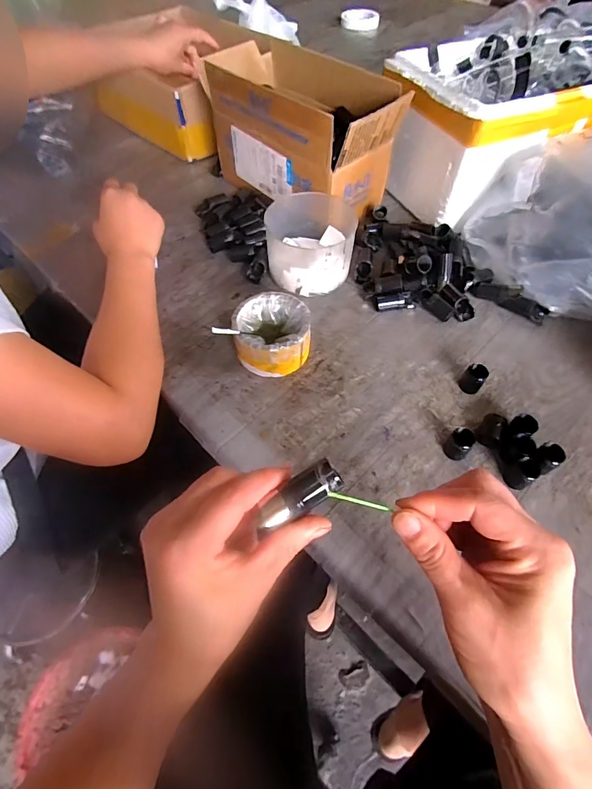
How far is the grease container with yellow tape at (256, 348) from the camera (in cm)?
45.5
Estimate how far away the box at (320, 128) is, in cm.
58.4
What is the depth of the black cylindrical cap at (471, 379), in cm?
43.4
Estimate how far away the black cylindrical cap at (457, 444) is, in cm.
39.1
